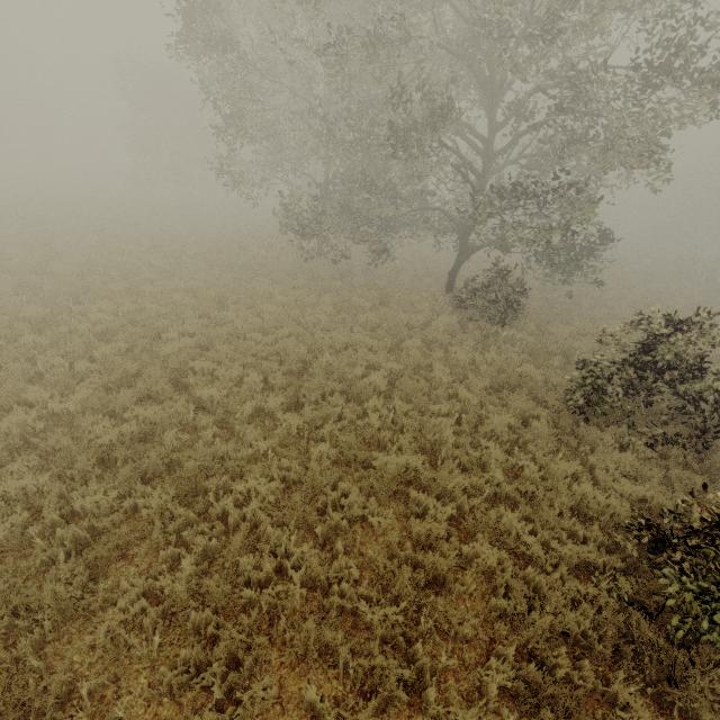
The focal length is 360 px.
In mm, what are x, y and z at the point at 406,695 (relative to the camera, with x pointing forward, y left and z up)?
(3557, -461, -3318)

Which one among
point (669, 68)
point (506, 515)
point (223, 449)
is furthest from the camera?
point (669, 68)

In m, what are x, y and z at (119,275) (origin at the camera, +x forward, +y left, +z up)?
(14.23, 9.49, 3.36)

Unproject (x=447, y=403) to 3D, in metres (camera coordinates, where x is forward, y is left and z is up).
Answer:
(8.91, -2.16, -1.07)

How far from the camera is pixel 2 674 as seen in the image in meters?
3.37

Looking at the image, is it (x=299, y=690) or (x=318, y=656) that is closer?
(x=299, y=690)

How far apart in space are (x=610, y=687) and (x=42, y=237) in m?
24.9

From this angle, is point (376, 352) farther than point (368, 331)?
No

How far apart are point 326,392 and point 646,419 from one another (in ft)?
26.6

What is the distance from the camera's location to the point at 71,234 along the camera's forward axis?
19.0 metres

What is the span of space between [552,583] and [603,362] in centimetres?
538

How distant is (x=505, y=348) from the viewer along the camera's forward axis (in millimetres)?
11719

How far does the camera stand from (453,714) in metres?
3.54

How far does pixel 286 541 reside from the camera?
5066mm

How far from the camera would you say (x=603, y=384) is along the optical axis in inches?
328

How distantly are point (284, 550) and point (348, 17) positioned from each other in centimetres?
1929

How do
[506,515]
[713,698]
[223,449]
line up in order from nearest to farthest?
[713,698] → [506,515] → [223,449]

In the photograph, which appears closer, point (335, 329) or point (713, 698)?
point (713, 698)

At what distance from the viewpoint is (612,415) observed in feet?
28.5

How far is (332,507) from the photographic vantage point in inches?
233
